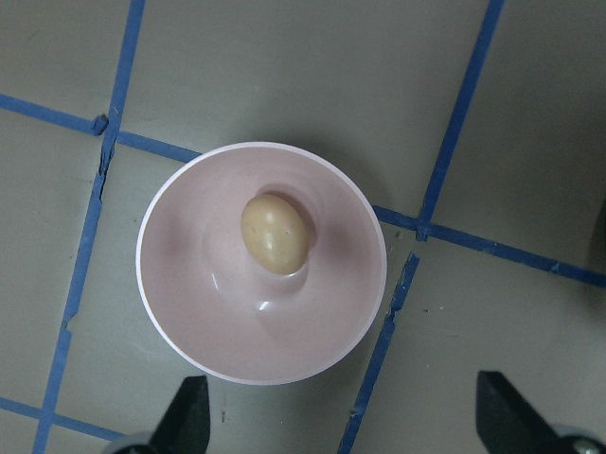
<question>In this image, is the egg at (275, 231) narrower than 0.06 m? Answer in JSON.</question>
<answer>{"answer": true}</answer>
